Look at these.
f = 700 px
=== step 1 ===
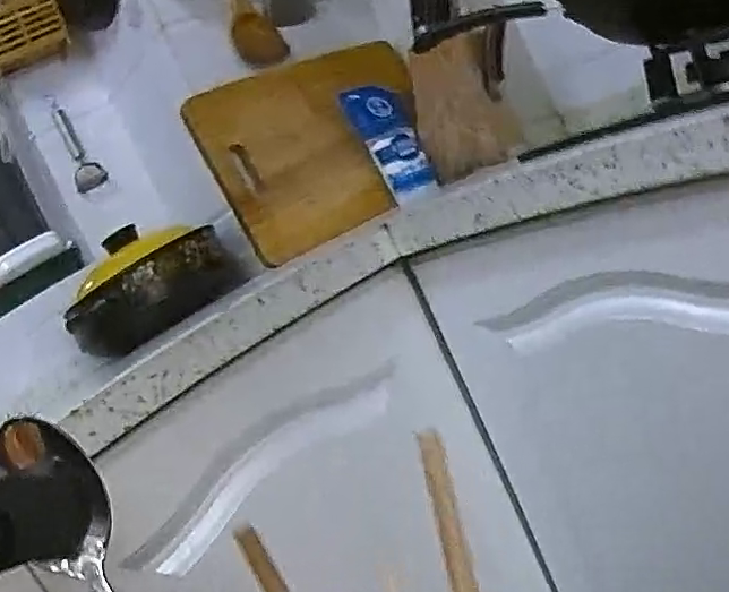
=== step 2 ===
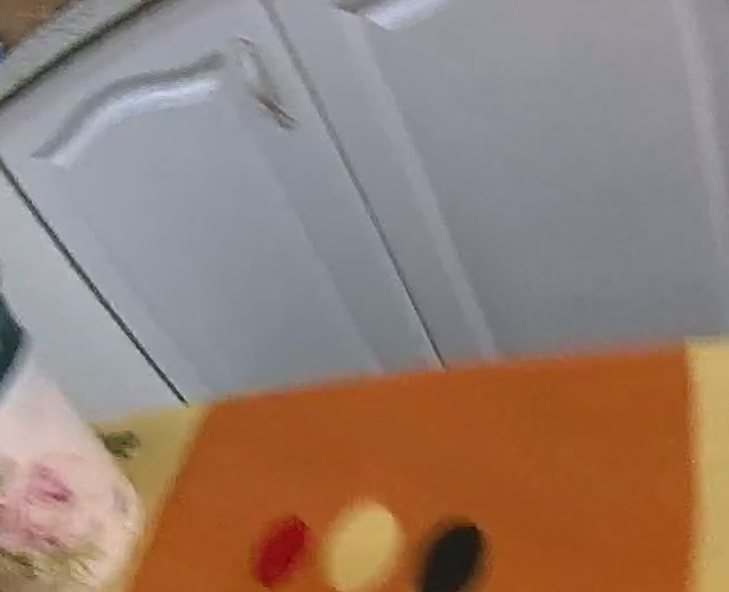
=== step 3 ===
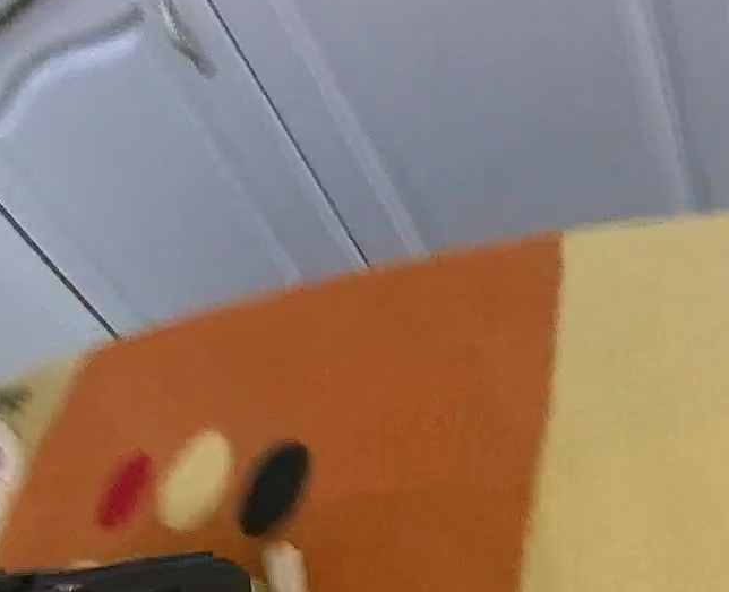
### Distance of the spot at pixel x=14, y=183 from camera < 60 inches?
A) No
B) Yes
B

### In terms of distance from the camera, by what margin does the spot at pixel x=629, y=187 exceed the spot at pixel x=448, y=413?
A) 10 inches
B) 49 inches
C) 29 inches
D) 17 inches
D

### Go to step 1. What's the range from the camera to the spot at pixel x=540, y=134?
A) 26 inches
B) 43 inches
B

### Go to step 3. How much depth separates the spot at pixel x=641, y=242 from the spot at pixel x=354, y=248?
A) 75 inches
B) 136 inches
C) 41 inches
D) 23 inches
D

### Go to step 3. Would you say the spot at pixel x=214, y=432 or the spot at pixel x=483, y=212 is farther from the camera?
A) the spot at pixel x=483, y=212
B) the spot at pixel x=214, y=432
A

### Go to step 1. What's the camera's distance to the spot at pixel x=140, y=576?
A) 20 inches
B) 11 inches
A

